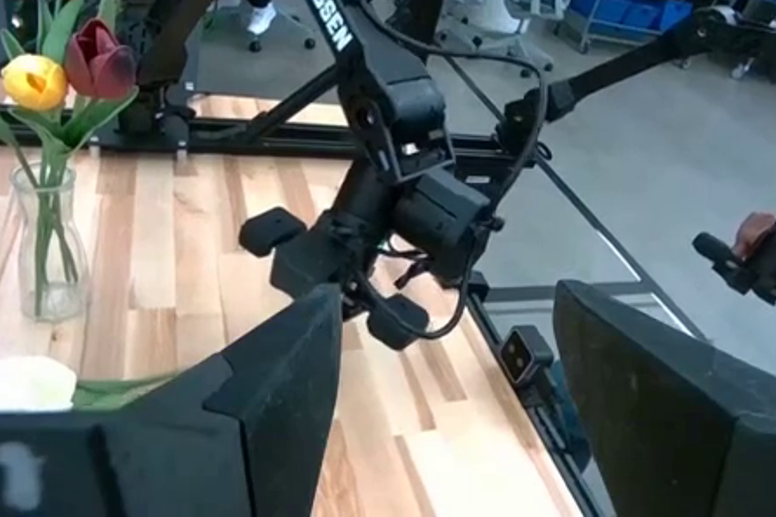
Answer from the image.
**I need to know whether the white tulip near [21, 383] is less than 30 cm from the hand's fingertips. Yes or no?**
yes

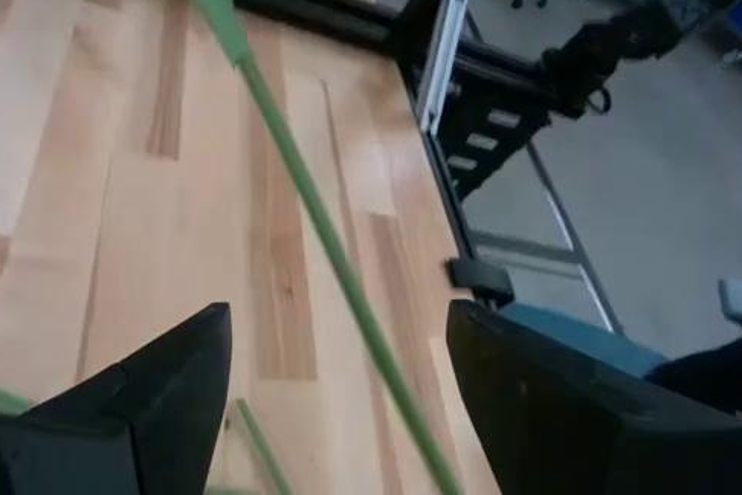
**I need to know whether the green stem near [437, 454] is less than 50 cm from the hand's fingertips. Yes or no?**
yes

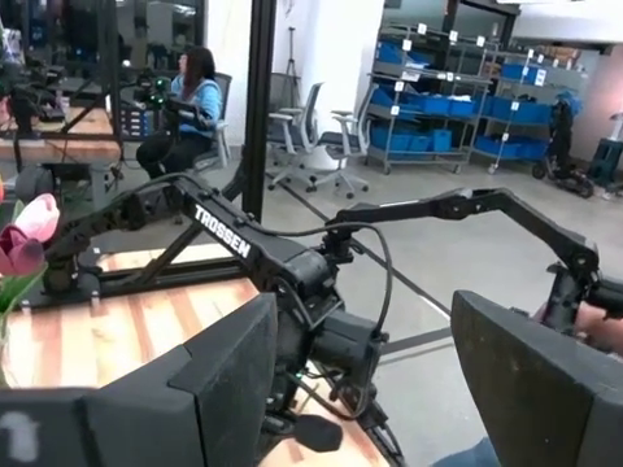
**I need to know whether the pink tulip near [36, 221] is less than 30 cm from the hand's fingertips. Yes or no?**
no

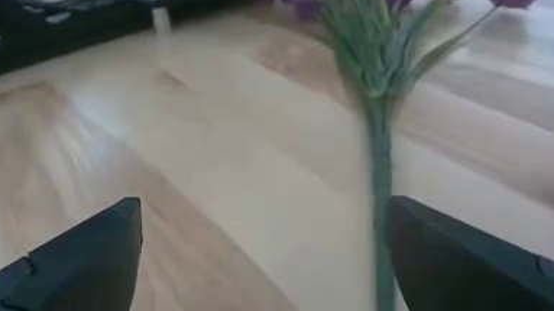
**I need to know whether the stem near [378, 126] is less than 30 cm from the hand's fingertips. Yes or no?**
yes

